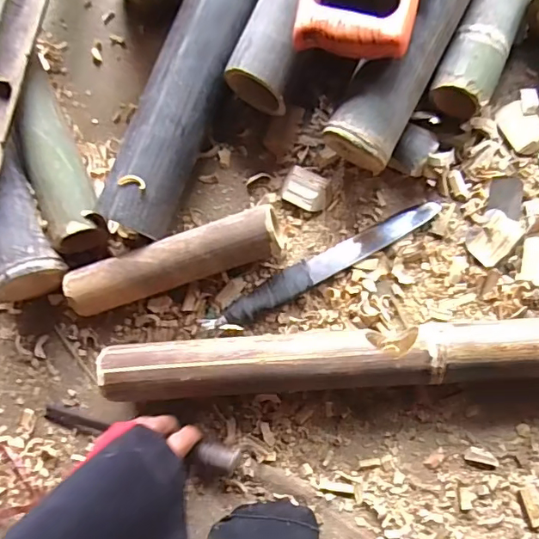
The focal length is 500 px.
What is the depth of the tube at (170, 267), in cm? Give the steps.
Edge pixels: (66, 299), (275, 228)
True size ≈ 24.2 cm
Size in the image = sqrt((275 - 66)^2 + (299 - 228)^2) = 221 px
Depth = focal length * true size / size in the image = 500 * 24.2 / 221 = 54.8 cm
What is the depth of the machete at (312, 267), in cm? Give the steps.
Edge pixels: (206, 330), (435, 202)
True size ≈ 28.5 cm
Size in the image = sqrt((435 - 206)^2 + (330 - 202)^2) = 262 px
Depth = focal length * true size / size in the image = 500 * 28.5 / 262 = 54.4 cm
